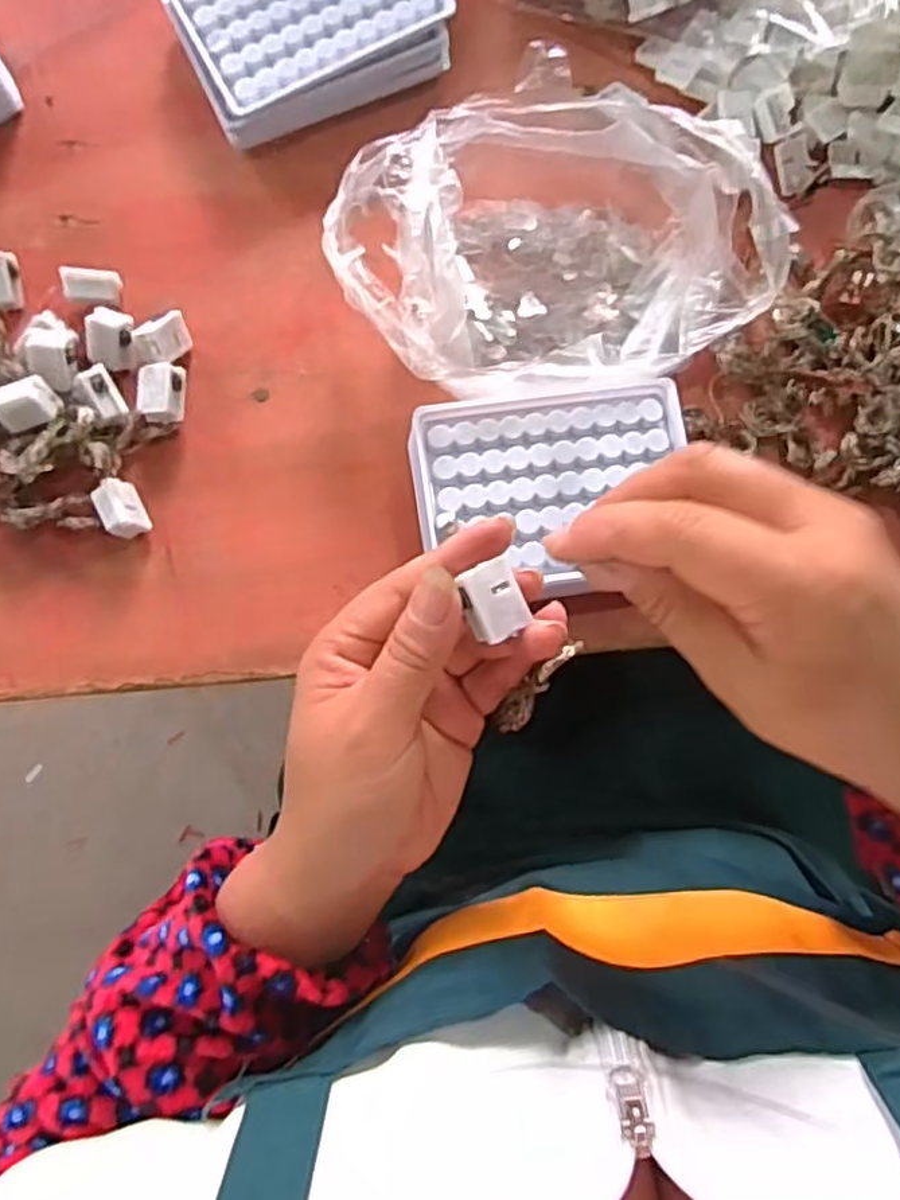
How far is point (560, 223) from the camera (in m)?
0.379
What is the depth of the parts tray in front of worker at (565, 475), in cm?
39.7
